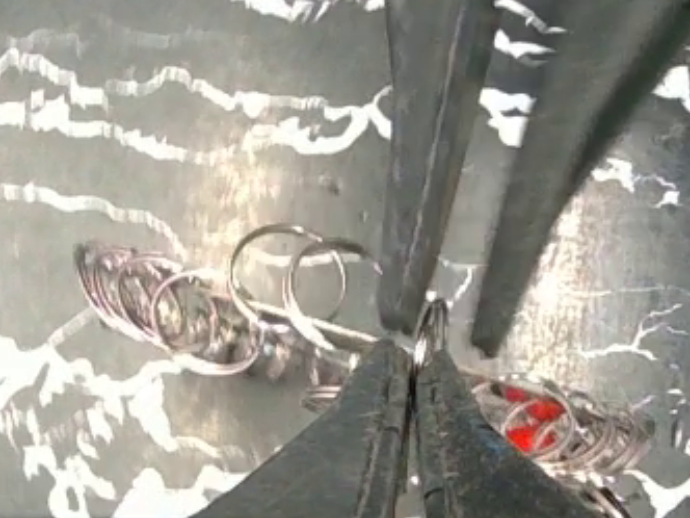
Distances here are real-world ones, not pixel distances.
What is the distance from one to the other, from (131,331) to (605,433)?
164 mm

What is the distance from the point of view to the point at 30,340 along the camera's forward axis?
0.308 metres

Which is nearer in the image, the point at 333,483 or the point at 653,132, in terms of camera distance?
the point at 333,483

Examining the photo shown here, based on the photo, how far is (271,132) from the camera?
1.064 feet

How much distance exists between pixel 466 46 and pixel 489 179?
7.91 inches

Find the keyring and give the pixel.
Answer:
[427,329]

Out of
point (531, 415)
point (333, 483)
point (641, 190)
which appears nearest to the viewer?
point (333, 483)

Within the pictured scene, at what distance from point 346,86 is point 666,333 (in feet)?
0.477

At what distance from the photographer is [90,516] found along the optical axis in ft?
0.974

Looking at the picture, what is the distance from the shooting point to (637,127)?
0.327 m

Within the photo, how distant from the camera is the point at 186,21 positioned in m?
0.332

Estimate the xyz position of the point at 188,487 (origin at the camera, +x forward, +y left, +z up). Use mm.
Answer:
(299, 50, -74)

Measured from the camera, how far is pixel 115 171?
12.61 inches

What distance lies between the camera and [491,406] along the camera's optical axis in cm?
30.0

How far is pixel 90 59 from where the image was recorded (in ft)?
1.078

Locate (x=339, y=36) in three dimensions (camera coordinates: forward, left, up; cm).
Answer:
(33.2, 0.1, 8.2)

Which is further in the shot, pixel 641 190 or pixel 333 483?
pixel 641 190

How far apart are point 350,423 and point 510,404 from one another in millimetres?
206
